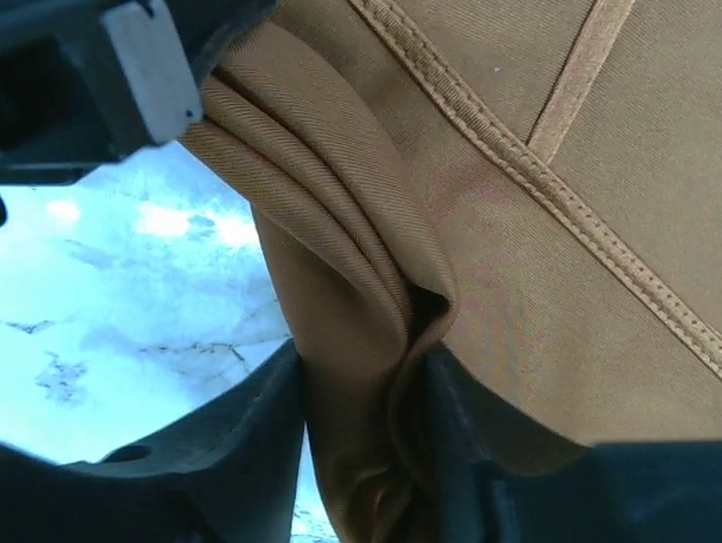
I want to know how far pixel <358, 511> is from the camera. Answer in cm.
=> 15.0 cm
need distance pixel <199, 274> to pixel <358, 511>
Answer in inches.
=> 3.1 in
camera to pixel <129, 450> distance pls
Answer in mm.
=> 78 mm
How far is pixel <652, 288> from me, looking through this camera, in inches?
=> 5.8 in
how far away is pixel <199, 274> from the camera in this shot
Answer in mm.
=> 151 mm
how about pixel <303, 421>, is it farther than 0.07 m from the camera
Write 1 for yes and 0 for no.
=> 1
